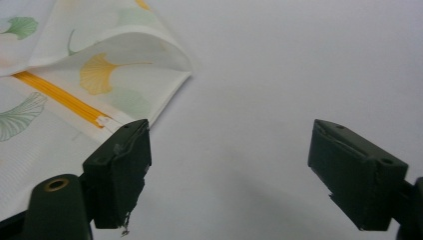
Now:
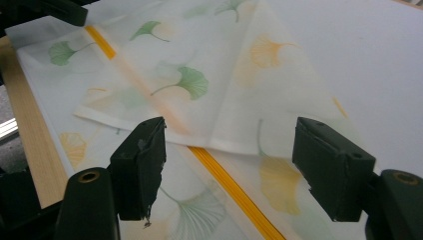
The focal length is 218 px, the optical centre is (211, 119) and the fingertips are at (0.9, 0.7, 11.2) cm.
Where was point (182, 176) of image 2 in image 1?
[2, 97]
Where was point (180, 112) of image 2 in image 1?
[5, 52]
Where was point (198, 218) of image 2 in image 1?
[14, 121]
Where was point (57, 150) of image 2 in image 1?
out of view
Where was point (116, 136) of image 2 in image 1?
out of view
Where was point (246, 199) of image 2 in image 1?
[65, 94]
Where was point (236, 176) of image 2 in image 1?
[58, 82]
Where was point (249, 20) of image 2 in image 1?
out of view
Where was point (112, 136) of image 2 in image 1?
out of view
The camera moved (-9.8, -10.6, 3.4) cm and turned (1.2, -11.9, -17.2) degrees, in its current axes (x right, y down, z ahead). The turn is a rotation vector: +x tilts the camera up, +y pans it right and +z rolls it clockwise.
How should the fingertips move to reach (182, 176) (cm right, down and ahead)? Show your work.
In image 1: (2, 97)
Lens distortion: small
Corrected for the turn = (2, 97) rotated by (-1.2, 11.9, 17.2) degrees = (87, 59)
Disparity in y = 59 − 176 = -117 px
Pixels from centre = 59 − 119 = -60 px
Depth = (focal length × move down − pixels from centre × move ahead) / disparity = (218 × (-10.6) − (-60) × 3.4) / (-117) = (-2310.8 − (-204)) / (-117) = -2106.8 / (-117) = 18.0 cm
Right of the camera = (x − centre x) × depth / focal length = (182 − 211) × 18.0 / 218 = -2.4 cm
Down from the camera = (y − centre y) × depth / focal length = (176 − 119) × 18.0 / 218 = 4.7 cm
Offset = (right, down, depth) − fingertips = (-2.4, 4.7, 18.0) − (0.9, 0.7, 11.2) = (-3.3, 4.0, 6.8) cm
Would closing now pinch that exact spot? no
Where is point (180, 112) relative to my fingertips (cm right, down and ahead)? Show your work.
In image 1: (5, 52)
Lens distortion: small
Corrected for the turn = (5, 52) rotated by (-1.2, 11.9, 17.2) degrees = (101, 23)
Disparity in y = 23 − 112 = -89 px
Pixels from centre = 23 − 119 = -96 px
Depth = (focal length × move down − pixels from centre × move ahead) / disparity = (218 × (-10.6) − (-96) × 3.4) / (-89) = (-2310.8 − (-326.4)) / (-89) = -1984.4 / (-89) = 22.3 cm
Right of the camera = (x − centre x) × depth / focal length = (180 − 211) × 22.3 / 218 = -3.2 cm
Down from the camera = (y − centre y) × depth / focal length = (112 − 119) × 22.3 / 218 = -0.7 cm
Offset = (right, down, depth) − fingertips = (-3.2, -0.7, 22.3) − (0.9, 0.7, 11.2) = (-4.1, -1.4, 11.1) cm
Would closing now pinch that exact spot? no
